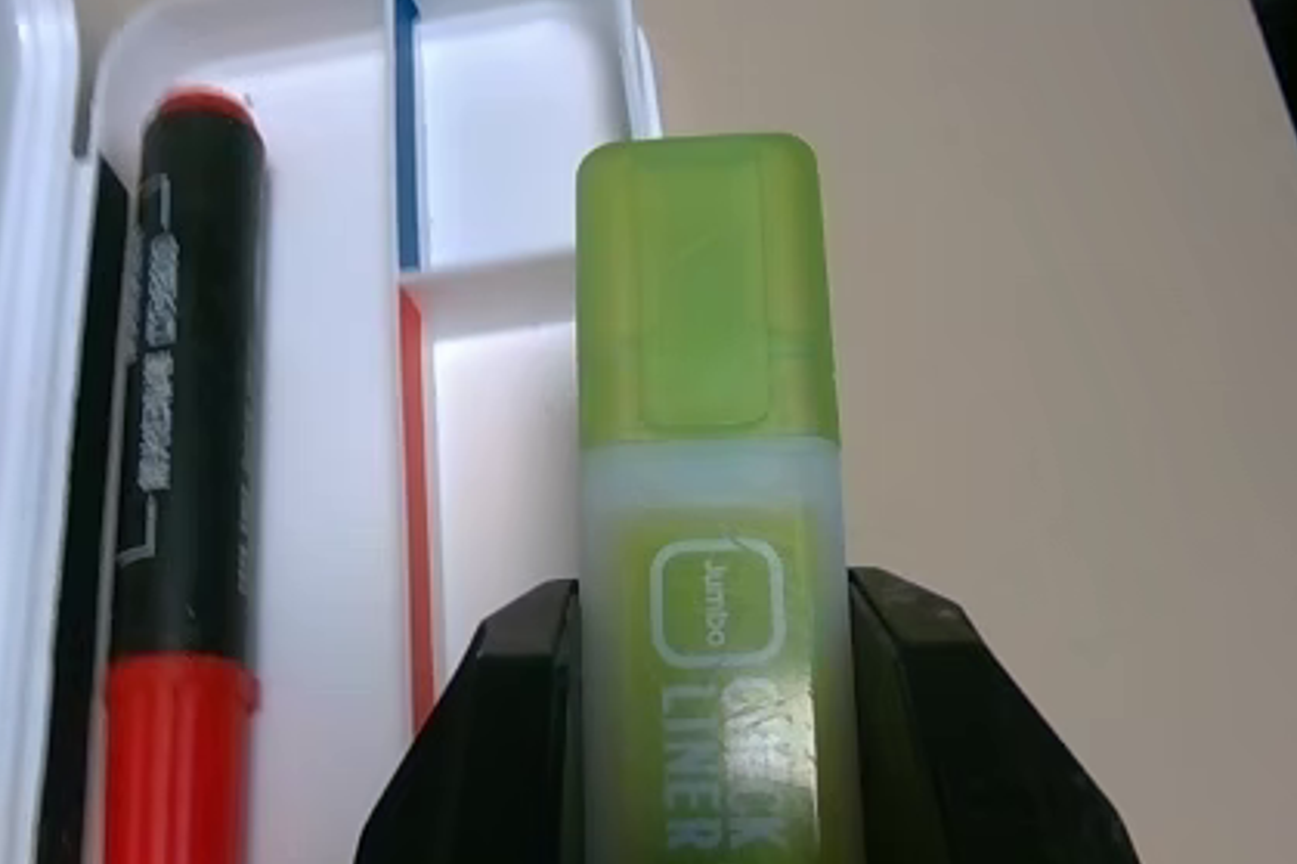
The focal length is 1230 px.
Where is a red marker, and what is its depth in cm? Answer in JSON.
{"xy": [181, 692], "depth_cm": 15.1}
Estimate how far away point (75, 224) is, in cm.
18.2
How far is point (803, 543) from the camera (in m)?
0.10
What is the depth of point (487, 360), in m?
0.18
